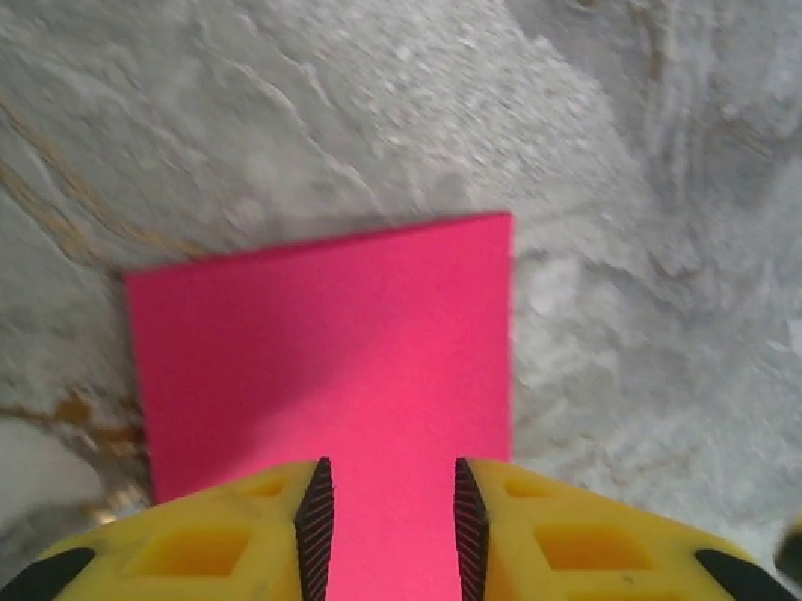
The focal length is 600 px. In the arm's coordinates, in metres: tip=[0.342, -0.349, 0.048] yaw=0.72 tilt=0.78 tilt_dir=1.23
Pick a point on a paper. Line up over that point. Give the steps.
Paper: at (325, 342)
Where the gripper would land: (299, 440)
Error right in the image ≈ 0.006 m
Error up in the image ≈ 0.019 m
Image right, in the arm's axes = (cos(yaw), sin(yaw)) = (cos(0.72), sin(0.72)) = (0.752, 0.659)
Image up, in the arm's axes = (-sin(yaw), cos(yaw)) = (-0.659, 0.752)
Move = error right × image right + error up × image up = 0.006 × (0.752, 0.659) + 0.019 × (-0.659, 0.752) = (-0.008, 0.018) m
Goal = tip + move = (0.342, -0.349) + (-0.008, 0.018) = (0.334, -0.331) m
Distance to move = √((-0.008)² + 0.018²) = 0.01970 m
Lined up already (within 0.02 m)? 0.01970 < 0.02, so yes
